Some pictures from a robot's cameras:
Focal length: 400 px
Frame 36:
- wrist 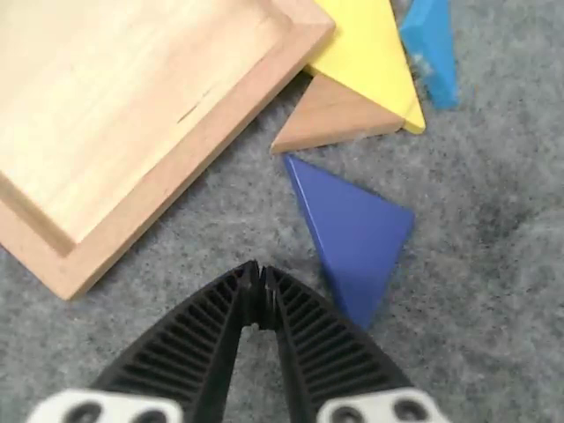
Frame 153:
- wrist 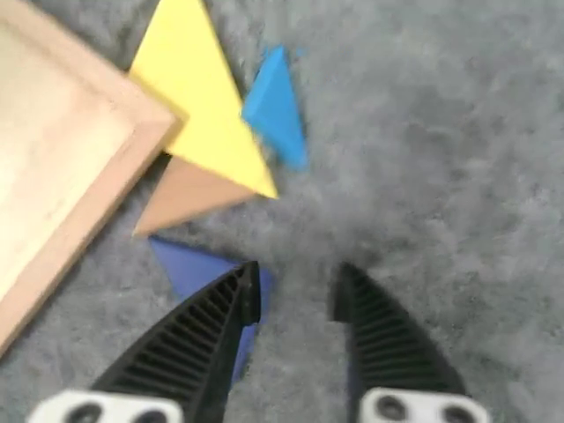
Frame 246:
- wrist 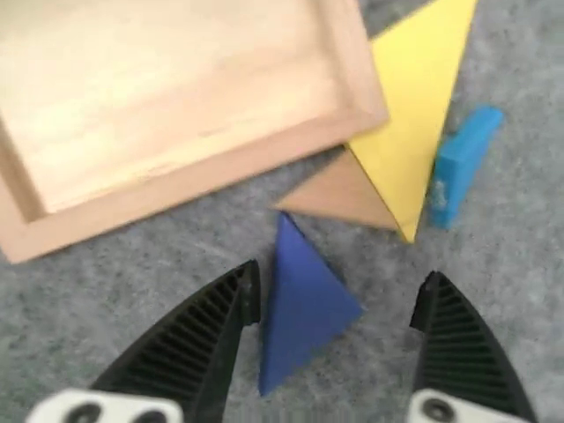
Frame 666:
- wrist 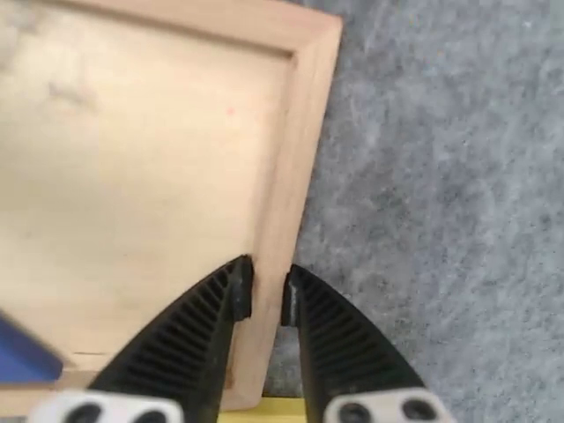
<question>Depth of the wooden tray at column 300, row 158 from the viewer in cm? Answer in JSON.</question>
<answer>{"result_cm": 10.4}</answer>
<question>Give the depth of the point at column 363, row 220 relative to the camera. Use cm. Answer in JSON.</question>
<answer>{"result_cm": 12.3}</answer>
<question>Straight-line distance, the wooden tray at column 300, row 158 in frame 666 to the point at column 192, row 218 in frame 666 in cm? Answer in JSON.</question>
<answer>{"result_cm": 3.4}</answer>
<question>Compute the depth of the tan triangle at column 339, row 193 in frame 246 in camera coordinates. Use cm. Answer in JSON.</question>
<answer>{"result_cm": 13.5}</answer>
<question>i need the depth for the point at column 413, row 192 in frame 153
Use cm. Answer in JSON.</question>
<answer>{"result_cm": 17.2}</answer>
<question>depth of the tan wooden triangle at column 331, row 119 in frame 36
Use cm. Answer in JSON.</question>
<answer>{"result_cm": 13.3}</answer>
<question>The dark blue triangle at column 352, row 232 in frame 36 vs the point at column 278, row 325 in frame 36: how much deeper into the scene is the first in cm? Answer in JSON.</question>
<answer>{"result_cm": 2.2}</answer>
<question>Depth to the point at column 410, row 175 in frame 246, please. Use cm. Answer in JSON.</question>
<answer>{"result_cm": 14.1}</answer>
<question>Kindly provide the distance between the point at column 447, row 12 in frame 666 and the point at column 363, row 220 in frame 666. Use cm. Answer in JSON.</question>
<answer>{"result_cm": 6.1}</answer>
